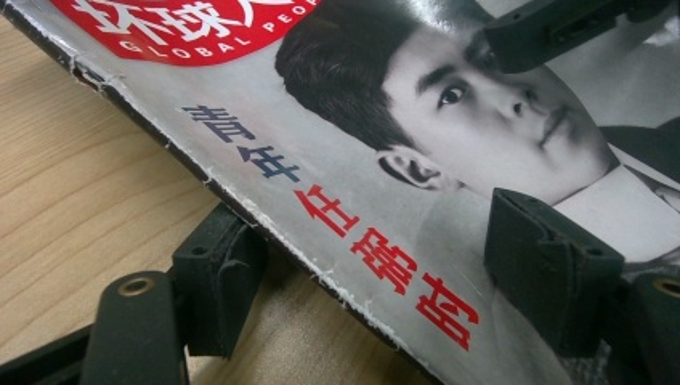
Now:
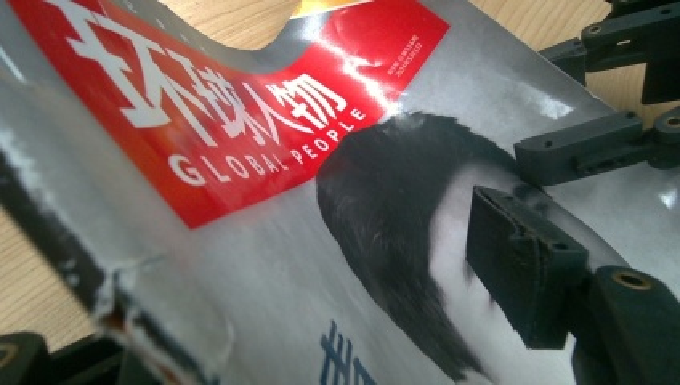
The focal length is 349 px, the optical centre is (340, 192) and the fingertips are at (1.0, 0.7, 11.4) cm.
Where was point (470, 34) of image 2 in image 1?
out of view
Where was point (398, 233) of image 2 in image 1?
[358, 63]
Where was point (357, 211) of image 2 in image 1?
[320, 52]
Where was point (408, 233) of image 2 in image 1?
[368, 63]
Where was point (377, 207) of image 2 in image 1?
[342, 47]
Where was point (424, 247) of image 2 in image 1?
[381, 72]
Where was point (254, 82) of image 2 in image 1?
out of view
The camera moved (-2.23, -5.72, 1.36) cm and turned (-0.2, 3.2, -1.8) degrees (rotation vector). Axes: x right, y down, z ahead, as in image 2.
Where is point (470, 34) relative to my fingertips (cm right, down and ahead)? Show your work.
In image 1: out of view, so can't triangulate
Depth ≈ 14.8 cm
Right of the camera = (x - centre x) · depth / focal length = (470 - 340) · 14.8 / 349 = 5.5 cm
Down from the camera = (y - centre y) · depth / focal length = (34 - 192) · 14.8 / 349 = -6.7 cm
Offset = (right, down, depth) - fingertips = (5.5, -6.7, 14.8) - (1.0, 0.7, 11.4) = (4.5, -7.4, 3.4) cm
Would closing now pinch that exact spot? no
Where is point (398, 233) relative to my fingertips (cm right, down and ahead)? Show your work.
In image 1: (358, 63)
Lens distortion: small
With the camera's turn undone = (358, 63) rotated by (0.2, -3.2, 1.8) degrees = (343, 62)
Disparity in y = 62 - 233 = -171 px
Pixels from centre = 62 - 192 = -130 px
Depth = (focal length · move down - pixels from centre · move ahead) / disparity = (349 · (-5.72) - (-130) · 1.36) / (-171) = (-1996.28 - (-176.8)) / (-171) = -1819.48 / (-171) = 10.6 cm
Right of the camera = (x - centre x) · depth / focal length = (398 - 340) · 10.6 / 349 = 1.8 cm
Down from the camera = (y - centre y) · depth / focal length = (233 - 192) · 10.6 / 349 = 1.2 cm
Offset = (right, down, depth) - fingertips = (1.8, 1.2, 10.6) - (1.0, 0.7, 11.4) = (0.8, 0.5, -0.8) cm
Would closing now pinch that exact spot? yes
